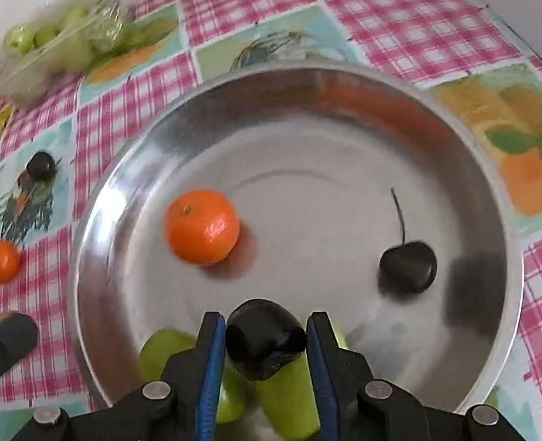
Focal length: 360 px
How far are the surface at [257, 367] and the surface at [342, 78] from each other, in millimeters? 162
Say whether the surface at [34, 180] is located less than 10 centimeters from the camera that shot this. no
